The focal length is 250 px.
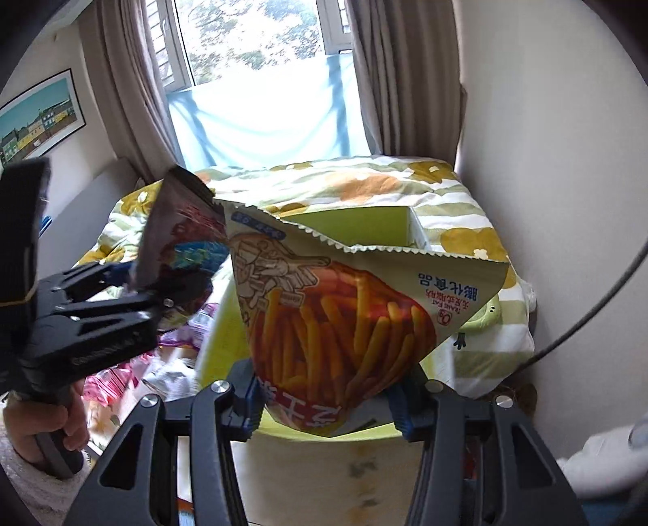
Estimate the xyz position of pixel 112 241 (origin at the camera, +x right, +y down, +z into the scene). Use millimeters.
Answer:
(-981, -157, 842)

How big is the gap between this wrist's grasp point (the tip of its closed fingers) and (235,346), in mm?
190

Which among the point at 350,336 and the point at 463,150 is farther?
the point at 463,150

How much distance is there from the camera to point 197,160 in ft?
4.46

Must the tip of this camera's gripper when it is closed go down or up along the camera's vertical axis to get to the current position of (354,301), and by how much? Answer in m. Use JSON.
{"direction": "up", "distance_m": 0.029}

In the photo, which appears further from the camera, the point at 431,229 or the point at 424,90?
the point at 424,90

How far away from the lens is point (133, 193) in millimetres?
1008

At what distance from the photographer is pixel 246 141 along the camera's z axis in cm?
129.2

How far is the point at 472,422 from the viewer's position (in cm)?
6.1

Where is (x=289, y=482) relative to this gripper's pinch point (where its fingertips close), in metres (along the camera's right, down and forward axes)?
(-0.042, 0.210, 0.090)

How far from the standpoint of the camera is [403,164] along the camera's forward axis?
3.331 feet

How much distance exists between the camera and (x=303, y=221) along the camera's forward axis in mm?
371

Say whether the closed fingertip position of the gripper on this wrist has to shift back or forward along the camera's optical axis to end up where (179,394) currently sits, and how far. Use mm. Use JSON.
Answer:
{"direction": "forward", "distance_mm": 119}

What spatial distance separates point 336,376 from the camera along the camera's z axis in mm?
75

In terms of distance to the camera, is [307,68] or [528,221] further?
[307,68]

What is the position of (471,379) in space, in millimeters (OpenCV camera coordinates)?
(328, 234, 453)

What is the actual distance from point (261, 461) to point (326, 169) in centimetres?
101.3

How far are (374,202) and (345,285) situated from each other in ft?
2.64

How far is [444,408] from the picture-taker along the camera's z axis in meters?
0.06

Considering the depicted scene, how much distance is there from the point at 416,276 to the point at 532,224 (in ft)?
2.75

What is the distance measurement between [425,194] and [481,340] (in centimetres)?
55.4

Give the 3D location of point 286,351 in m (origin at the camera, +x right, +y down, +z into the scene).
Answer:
(-0.012, 0.024, 0.077)

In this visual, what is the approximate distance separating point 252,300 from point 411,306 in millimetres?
52

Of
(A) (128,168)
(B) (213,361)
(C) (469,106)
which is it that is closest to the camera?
(B) (213,361)

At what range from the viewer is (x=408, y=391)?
7.7 cm

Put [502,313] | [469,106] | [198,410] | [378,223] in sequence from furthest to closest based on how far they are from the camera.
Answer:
[469,106]
[502,313]
[378,223]
[198,410]
